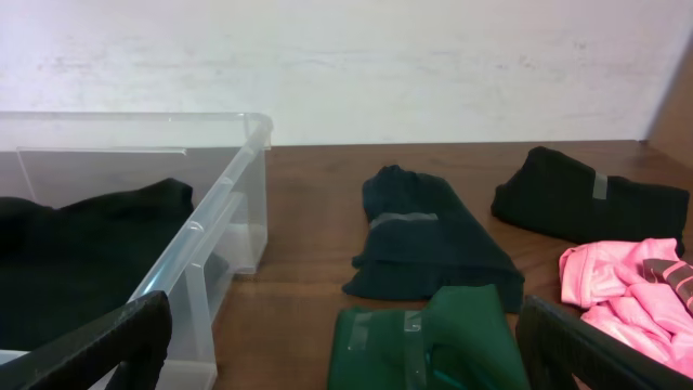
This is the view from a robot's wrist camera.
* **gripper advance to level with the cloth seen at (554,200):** 28.1 cm
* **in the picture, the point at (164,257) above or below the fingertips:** Above
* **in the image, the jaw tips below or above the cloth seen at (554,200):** Below
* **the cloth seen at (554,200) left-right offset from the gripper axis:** Right: 23.4 cm
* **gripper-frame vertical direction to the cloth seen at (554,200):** Down
